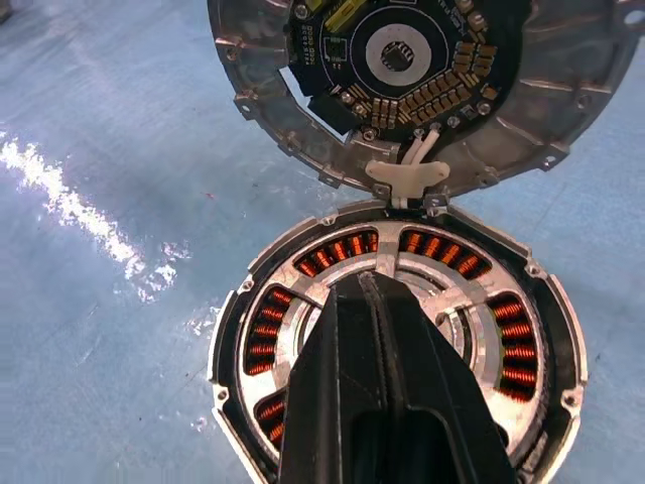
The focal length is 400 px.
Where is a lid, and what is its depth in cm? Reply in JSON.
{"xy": [454, 96], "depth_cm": 10.2}
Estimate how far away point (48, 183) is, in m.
0.269
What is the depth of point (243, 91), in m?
0.114
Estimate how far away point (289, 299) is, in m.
0.128
